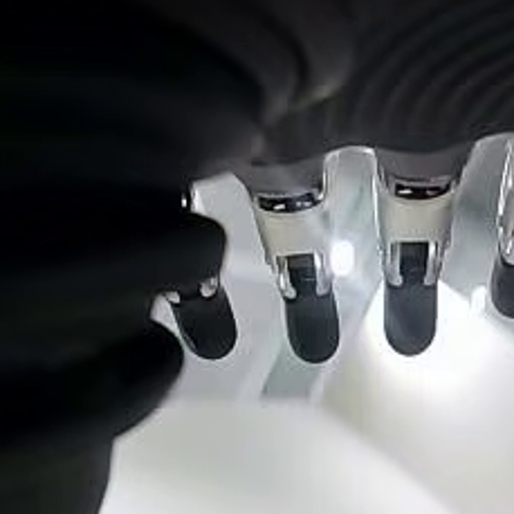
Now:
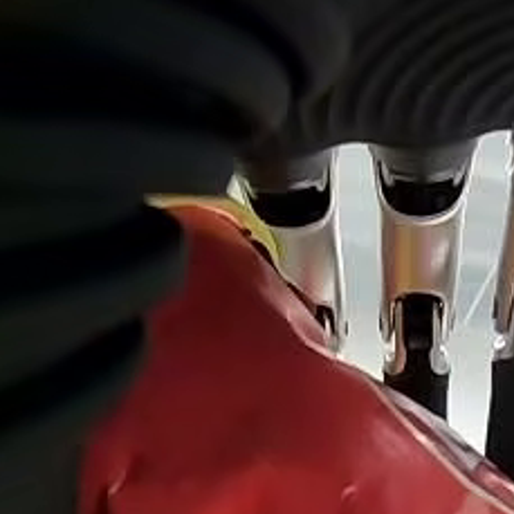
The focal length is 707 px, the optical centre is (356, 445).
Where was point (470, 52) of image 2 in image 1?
on the gripper
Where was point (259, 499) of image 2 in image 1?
out of view
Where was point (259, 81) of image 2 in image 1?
on the gripper
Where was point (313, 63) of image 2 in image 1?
on the gripper
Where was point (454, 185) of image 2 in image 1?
on the gripper
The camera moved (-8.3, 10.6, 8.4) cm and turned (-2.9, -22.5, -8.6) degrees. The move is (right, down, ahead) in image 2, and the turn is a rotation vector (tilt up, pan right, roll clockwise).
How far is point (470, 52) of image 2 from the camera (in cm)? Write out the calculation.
Match in image 1: it moves with the camera, so can't triangulate
Estimated depth ≈ 7.1 cm
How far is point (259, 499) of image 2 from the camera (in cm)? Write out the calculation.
Match in image 1: out of view, so can't triangulate
Estimated depth ≈ 8.5 cm
